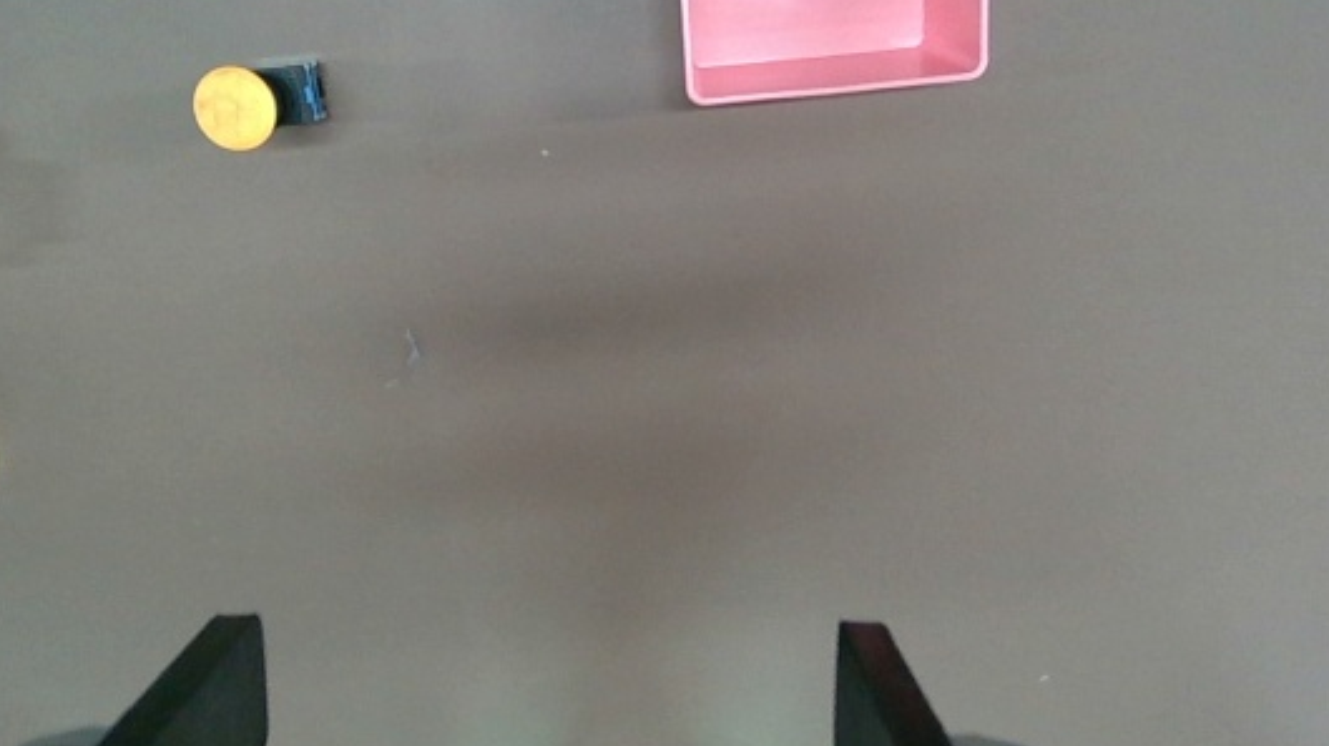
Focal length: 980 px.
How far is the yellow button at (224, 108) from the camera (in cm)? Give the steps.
Actual size ≈ 3.8 cm
Opposite edges: (194, 108), (277, 108)
Size in pixels = 277 − 194 = 83 px
Depth = focal length × actual size / size in pixels = 980 × 3.8 / 83 = 44.9 cm
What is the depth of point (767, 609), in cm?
64.1
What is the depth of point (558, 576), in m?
0.627
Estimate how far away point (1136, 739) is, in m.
0.689
